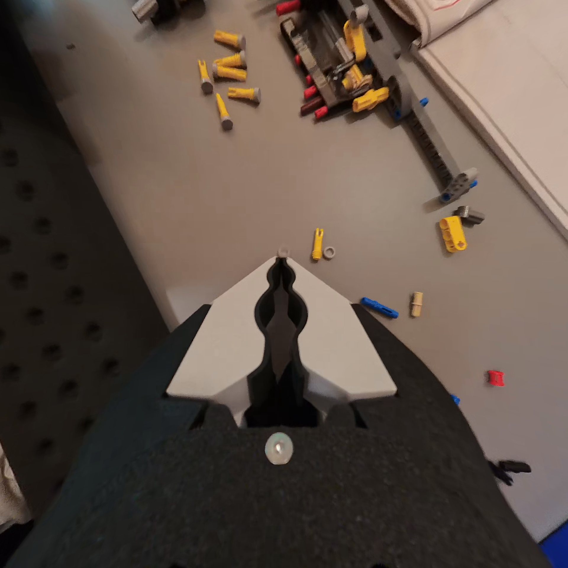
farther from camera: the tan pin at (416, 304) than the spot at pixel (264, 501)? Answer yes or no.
Yes
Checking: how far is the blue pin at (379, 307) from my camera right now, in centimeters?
15.0
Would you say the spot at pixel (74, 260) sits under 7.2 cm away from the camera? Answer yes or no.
No
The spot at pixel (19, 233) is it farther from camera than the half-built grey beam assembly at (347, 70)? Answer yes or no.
No
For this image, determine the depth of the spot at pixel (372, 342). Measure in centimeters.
7.9
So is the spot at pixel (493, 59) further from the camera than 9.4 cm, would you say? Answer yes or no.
Yes
